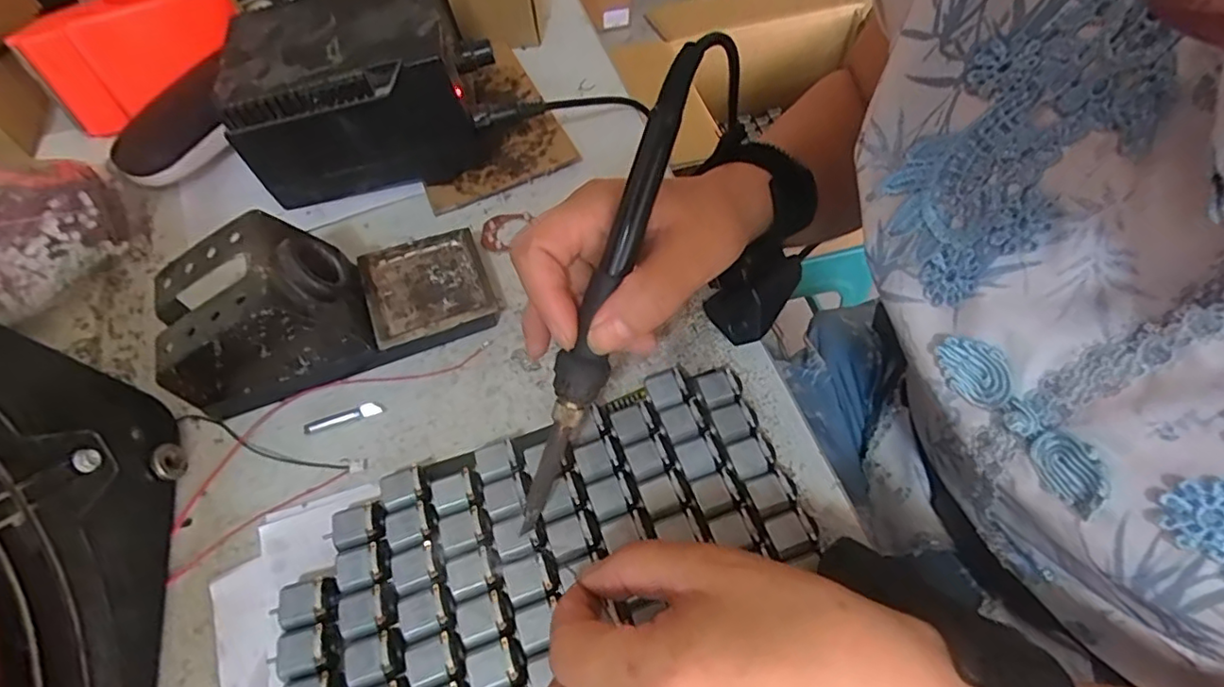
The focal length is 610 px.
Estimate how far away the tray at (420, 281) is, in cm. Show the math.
Edge pixels: (367, 304), (487, 273)
Actual size ≈ 7.4 cm
Size in pixels = √((487 - 367)² + (304 - 273)²) = 124 px
Distance = focal length × actual size / size in pixels = 610 × 7.4 / 124 = 36.4 cm
